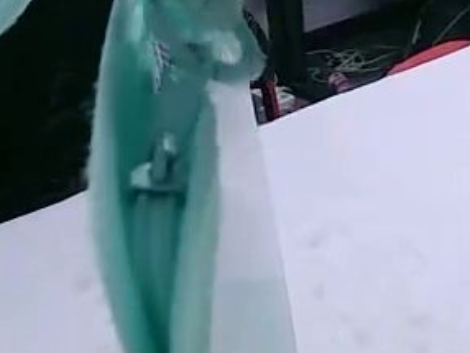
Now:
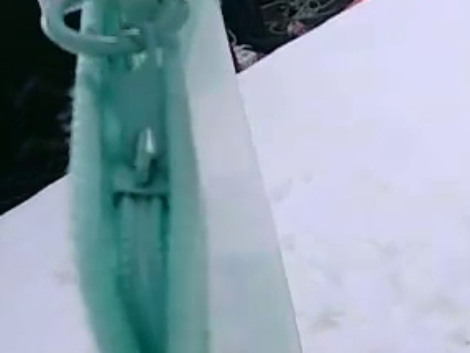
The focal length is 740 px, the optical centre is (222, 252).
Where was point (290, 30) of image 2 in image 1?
[331, 81]
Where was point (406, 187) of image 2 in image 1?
[441, 257]
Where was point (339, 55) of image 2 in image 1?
[389, 113]
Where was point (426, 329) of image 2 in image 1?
out of view
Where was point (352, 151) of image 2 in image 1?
[390, 211]
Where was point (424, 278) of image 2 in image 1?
out of view
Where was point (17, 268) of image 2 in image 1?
[35, 268]
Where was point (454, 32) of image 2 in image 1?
out of view
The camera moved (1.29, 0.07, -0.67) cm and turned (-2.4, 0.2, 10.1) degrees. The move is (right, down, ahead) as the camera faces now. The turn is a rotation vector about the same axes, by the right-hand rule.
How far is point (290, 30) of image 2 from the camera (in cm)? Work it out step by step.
In image 1: (331, 81)
Lens distortion: small
Corrected for the turn = (331, 81) rotated by (2.4, -0.2, -10.1) degrees = (295, 32)
Parallax in x = 295 - 290 = 5 px, too small to triangulate
Estimated depth ~ 235.8 cm
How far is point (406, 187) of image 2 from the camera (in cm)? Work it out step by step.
In image 1: (441, 257)
Lens distortion: small
Corrected for the turn = (441, 257) rotated by (2.4, -0.2, -10.1) degrees = (433, 188)
Parallax in x = 433 - 406 = 27 px
Pixels from centre = 433 - 222 = 211 px
Depth = (focal length * move right - pixels from centre * move ahead) / parallax = (740 * 1.29 - 211 * (-0.67)) / 27 = (954.6 - (-141.37)) / 27 = 1095.97 / 27 = 40.6 cm
